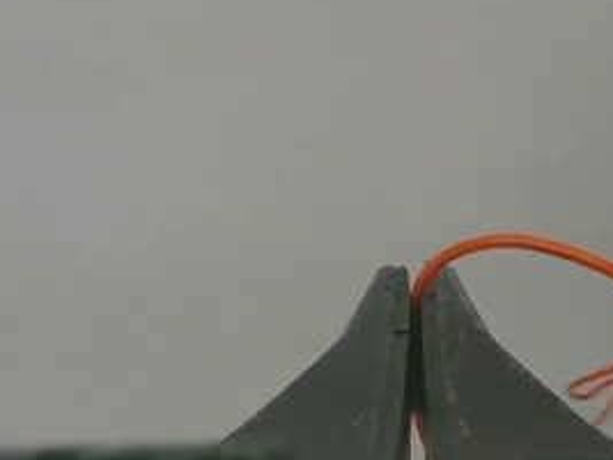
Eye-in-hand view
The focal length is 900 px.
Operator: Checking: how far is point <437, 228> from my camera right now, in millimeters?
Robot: About 420 millimeters
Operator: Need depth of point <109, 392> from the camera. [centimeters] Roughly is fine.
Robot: About 54 centimeters
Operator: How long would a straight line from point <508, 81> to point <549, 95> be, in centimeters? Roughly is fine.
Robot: About 2 centimeters
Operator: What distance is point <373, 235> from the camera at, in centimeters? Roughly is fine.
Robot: About 43 centimeters
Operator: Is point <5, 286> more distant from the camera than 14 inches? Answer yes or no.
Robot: Yes
